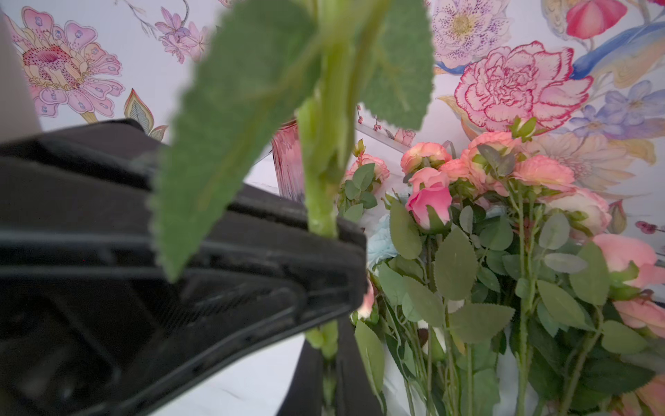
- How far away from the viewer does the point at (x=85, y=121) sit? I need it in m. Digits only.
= 0.401
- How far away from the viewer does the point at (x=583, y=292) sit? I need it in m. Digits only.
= 0.235
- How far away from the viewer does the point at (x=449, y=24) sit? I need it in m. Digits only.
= 0.355
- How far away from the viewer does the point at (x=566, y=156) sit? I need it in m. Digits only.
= 0.337
